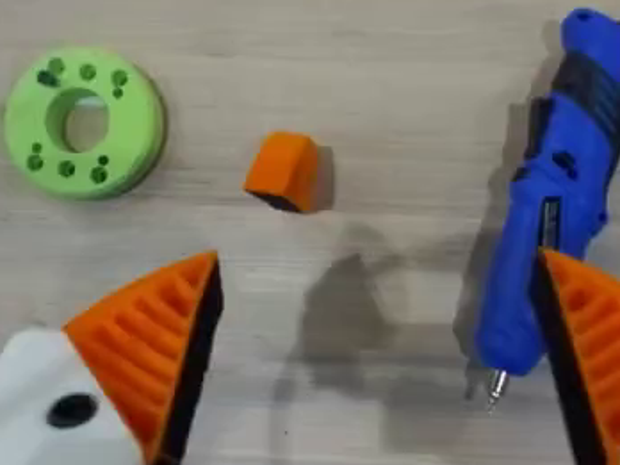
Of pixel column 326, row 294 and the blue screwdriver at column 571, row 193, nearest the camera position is the blue screwdriver at column 571, row 193.
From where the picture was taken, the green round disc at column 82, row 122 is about 16.1 in away.
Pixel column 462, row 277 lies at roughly 14.8 in from the camera.
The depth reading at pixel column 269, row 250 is 15.4 in.
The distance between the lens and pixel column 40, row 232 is 16.1 in.
